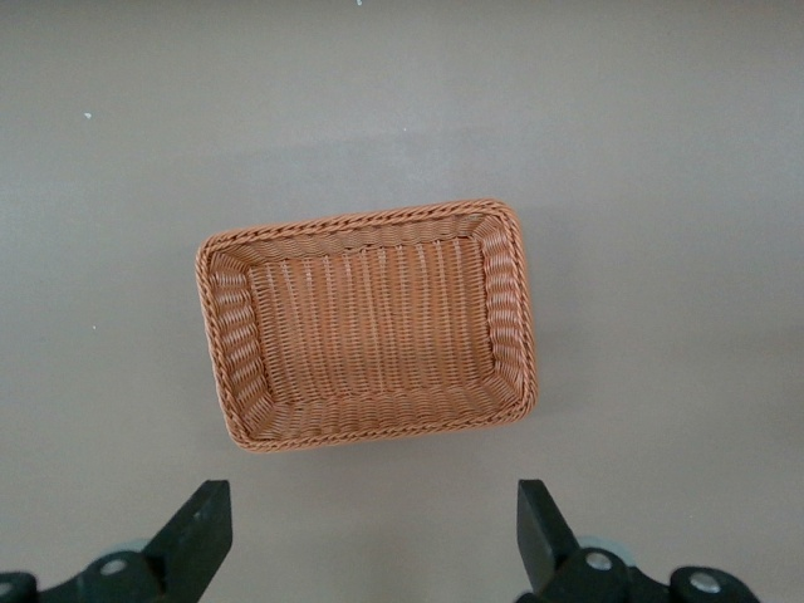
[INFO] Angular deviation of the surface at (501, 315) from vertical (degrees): 16
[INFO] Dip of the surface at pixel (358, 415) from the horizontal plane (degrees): 69
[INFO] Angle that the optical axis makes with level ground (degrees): 82
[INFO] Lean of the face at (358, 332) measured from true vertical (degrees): 88
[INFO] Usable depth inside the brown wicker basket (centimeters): 7
